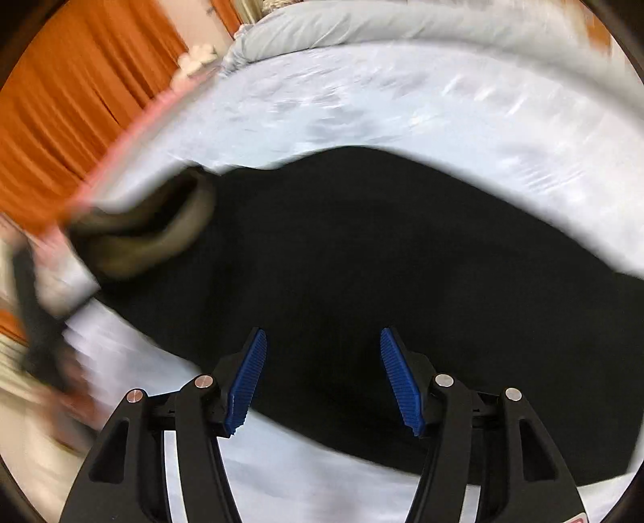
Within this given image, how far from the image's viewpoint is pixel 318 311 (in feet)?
0.532

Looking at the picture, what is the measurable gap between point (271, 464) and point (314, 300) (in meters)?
0.123

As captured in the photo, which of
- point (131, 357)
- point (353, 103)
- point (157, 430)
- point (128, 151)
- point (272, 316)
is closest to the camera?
point (157, 430)

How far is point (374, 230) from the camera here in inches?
7.12

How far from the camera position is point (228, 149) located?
34.6cm

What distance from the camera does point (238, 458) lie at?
0.137 m

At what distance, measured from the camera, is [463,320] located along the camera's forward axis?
5.30 inches

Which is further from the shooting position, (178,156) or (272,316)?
(178,156)

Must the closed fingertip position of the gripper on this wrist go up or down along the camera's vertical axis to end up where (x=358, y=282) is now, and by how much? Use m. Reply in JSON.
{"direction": "up", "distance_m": 0.029}

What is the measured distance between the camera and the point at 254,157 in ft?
0.999

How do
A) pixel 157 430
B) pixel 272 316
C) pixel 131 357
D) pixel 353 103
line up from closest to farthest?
pixel 157 430
pixel 272 316
pixel 131 357
pixel 353 103

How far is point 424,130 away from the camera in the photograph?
0.235 meters

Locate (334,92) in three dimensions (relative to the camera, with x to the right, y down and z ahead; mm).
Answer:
(19, -303, 346)

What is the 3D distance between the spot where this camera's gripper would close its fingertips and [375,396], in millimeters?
47

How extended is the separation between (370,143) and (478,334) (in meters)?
0.220

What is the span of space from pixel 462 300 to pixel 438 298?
1.7 cm

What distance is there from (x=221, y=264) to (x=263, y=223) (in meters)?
0.050

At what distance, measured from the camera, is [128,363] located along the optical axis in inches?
8.31

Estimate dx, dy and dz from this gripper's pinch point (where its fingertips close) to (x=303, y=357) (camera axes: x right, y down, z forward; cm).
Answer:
(-1.4, 1.9, 2.1)

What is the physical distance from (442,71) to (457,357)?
0.477 meters

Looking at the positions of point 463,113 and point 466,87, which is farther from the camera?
point 466,87

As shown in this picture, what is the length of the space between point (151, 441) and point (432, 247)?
0.609 ft

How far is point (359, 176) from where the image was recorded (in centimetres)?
21.4

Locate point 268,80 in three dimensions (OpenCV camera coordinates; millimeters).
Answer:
(-146, -503, 509)

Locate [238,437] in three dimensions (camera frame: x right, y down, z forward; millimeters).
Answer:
(-63, 123, 146)

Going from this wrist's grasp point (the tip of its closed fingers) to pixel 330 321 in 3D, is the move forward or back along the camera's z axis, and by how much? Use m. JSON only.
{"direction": "forward", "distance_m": 0.028}
